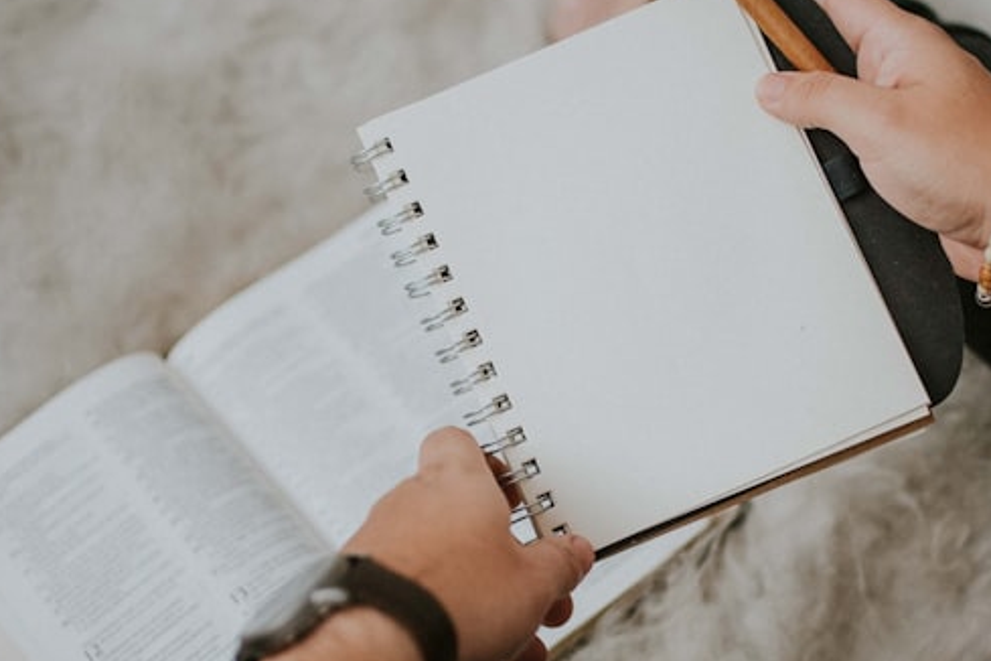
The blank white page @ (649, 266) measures 148 mm across.
